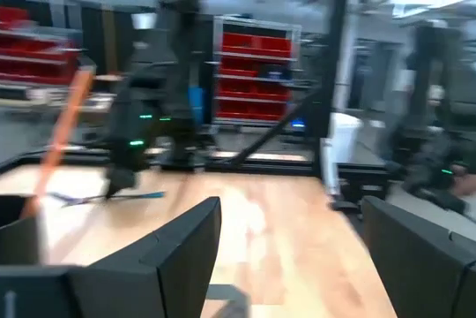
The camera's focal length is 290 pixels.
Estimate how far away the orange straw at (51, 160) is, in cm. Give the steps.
True size ≈ 14.1 cm
Endpoints: (30, 216), (87, 69)
Size in the image = √((87 - 30)² + (216 - 69)²) = 158 px
Depth = focal length × true size / size in the image = 290 × 14.1 / 158 = 25.9 cm
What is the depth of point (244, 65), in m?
4.68
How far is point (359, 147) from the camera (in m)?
3.89
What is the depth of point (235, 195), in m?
0.63
